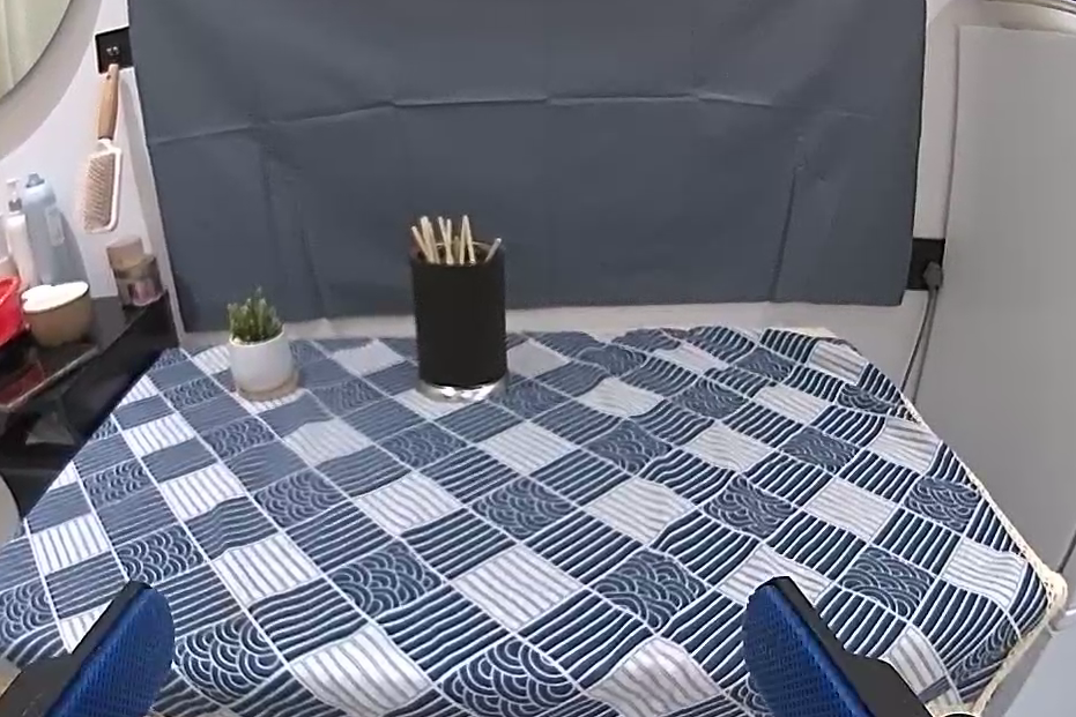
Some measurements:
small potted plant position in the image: (261, 344)
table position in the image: (507, 520)
